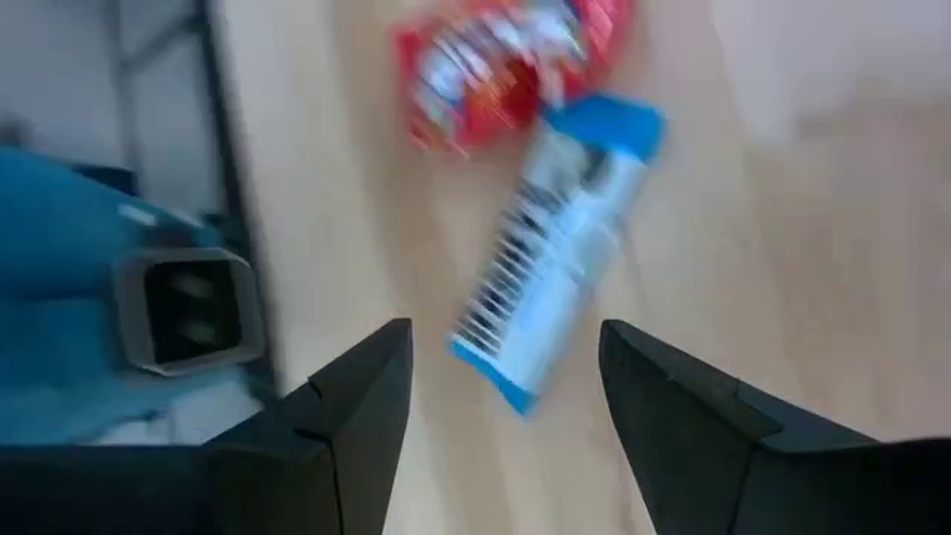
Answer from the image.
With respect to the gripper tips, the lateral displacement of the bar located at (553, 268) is 12 millimeters right.
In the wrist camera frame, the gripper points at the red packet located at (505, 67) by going up.
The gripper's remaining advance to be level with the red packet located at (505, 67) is 48 millimeters.
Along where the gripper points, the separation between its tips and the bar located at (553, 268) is 29 millimeters.
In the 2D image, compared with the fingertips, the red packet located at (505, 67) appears higher.
